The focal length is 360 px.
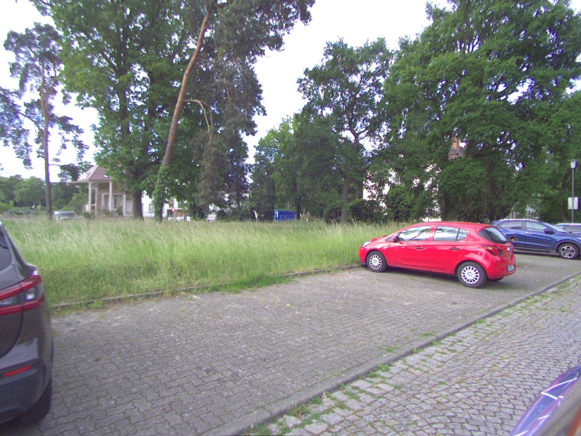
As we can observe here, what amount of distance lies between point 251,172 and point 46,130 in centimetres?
2844

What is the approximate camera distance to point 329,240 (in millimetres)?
12256

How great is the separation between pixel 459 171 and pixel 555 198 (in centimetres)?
4235

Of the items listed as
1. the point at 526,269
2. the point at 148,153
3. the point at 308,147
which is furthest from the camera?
the point at 308,147

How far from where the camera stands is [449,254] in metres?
9.13

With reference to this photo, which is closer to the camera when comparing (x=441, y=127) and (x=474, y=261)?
(x=474, y=261)

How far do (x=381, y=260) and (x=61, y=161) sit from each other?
1606 inches

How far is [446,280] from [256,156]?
46.7 meters

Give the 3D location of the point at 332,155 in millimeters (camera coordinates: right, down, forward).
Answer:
(3988, -5837, 35377)

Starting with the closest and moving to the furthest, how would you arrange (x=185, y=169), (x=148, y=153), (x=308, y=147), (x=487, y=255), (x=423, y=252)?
(x=487, y=255)
(x=423, y=252)
(x=185, y=169)
(x=148, y=153)
(x=308, y=147)

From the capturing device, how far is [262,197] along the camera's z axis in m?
56.2

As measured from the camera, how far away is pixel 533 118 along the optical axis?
111ft

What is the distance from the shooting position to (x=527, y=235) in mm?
16943

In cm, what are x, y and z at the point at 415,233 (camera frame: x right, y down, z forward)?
(375, 44, 1120)

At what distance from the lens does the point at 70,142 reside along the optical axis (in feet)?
126

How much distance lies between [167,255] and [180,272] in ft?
1.69

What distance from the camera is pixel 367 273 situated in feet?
32.2

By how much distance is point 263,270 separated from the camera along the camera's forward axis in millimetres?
8408

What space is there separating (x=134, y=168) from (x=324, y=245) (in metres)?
21.6

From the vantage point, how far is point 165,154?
2575cm

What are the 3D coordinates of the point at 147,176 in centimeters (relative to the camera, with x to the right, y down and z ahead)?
(-1123, -315, 2751)

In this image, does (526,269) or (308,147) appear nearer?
(526,269)
